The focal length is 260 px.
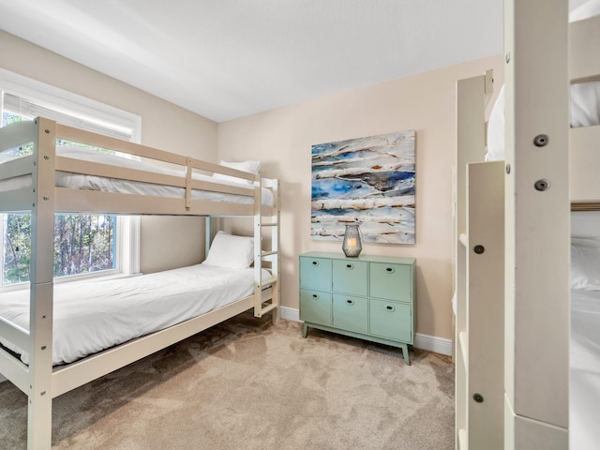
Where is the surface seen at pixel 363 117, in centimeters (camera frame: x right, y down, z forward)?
(60, -102, 250)

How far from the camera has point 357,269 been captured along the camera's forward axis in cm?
218

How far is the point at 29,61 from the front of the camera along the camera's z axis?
1.89 m

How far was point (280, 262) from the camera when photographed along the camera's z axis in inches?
116

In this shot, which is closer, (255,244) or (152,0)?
(152,0)

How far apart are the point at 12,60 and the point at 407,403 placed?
3411mm

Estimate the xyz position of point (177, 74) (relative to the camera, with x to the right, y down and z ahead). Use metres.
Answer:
(-1.06, -1.31, 2.30)

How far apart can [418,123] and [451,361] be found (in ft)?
6.35

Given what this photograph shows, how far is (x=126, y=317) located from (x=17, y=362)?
43 cm

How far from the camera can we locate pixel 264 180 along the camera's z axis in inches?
112

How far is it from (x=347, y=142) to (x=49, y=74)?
2435 mm

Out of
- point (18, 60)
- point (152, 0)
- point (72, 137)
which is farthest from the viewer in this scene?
point (18, 60)

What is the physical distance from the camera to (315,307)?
2.37m

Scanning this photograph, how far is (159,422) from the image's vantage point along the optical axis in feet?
4.58

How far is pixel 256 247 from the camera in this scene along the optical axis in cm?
252

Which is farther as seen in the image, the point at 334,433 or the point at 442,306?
the point at 442,306

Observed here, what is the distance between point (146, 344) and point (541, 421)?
5.81 feet

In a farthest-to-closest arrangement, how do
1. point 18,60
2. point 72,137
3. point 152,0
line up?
point 18,60
point 152,0
point 72,137

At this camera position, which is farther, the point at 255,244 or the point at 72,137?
the point at 255,244

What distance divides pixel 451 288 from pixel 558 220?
2.06 m

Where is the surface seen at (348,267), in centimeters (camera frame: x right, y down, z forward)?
(41, 36, 222)

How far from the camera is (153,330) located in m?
1.63

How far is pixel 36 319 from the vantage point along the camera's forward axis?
111cm
